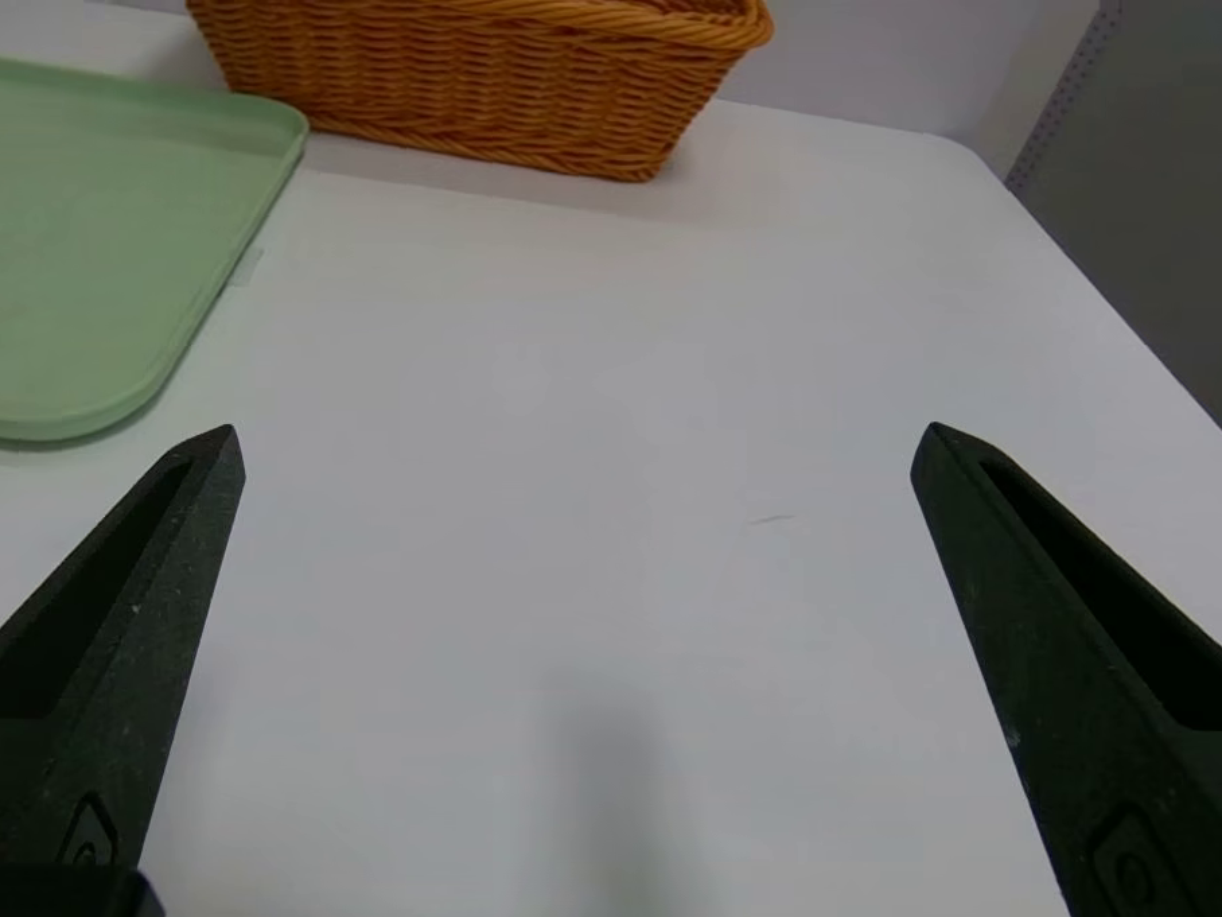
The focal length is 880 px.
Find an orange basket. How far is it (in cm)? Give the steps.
Location: (561, 85)
Endpoints: (237, 90), (713, 90)
Size in the image = 713 − 237 = 476 px
True size ≈ 23.7 cm
Depth = focal length × true size ÷ size in the image = 880 × 23.7 ÷ 476 = 43.8 cm
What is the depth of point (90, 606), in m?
0.086
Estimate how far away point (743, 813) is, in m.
0.199
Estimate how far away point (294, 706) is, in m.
0.203
